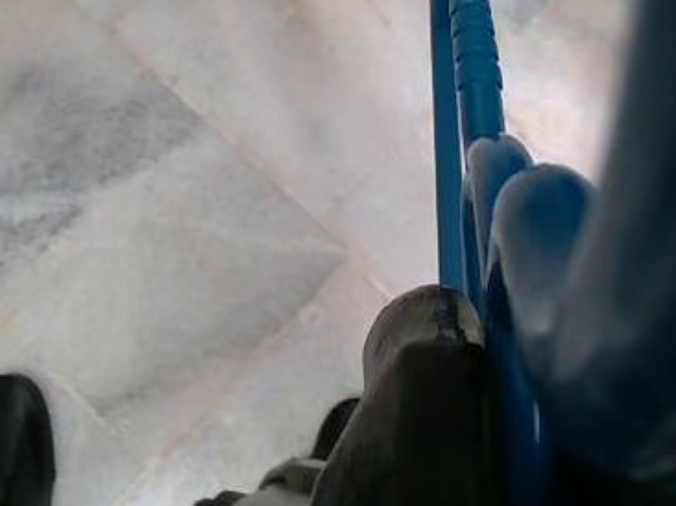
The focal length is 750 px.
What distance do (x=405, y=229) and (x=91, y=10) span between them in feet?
1.189

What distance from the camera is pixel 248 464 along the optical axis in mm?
649

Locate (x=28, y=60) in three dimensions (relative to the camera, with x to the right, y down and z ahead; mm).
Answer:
(-288, -181, 714)

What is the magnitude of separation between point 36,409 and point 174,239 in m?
0.186

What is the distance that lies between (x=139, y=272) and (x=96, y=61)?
0.665ft

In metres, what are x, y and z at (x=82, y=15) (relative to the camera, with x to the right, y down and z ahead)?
(-0.240, -0.224, 0.715)

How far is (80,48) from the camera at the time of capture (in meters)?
0.711

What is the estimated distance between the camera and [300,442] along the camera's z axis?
2.117 ft

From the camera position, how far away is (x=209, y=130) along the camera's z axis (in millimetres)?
689

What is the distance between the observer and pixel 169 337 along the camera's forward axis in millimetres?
670

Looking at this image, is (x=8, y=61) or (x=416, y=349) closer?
(x=416, y=349)

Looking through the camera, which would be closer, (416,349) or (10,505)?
(416,349)

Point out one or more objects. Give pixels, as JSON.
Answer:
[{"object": "thin blue plastic hanger", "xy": [462, 45]}]

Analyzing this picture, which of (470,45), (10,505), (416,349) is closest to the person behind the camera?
(416,349)

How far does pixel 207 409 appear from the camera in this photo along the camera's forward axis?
65.9cm

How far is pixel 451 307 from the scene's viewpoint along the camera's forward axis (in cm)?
9.4

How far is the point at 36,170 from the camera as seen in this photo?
700 mm

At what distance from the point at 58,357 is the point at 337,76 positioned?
0.353 m
